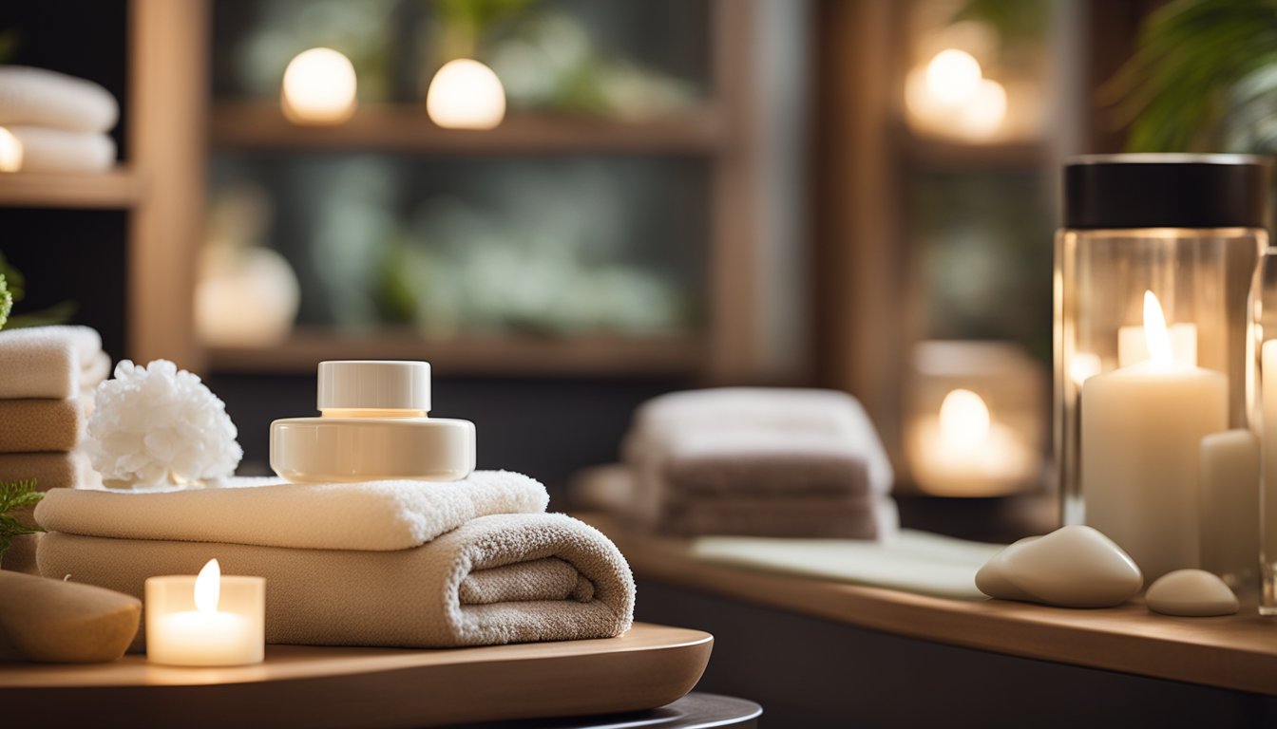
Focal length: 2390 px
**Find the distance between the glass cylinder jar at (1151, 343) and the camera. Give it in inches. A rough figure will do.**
approximately 45 inches

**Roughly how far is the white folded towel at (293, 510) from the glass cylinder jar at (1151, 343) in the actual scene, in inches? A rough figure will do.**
approximately 17 inches

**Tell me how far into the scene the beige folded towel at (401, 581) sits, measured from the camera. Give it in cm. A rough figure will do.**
approximately 91 centimeters

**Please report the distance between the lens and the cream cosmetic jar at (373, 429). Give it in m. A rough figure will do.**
approximately 0.96 meters

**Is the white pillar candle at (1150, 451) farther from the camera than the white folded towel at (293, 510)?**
yes

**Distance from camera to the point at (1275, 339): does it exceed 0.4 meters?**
yes

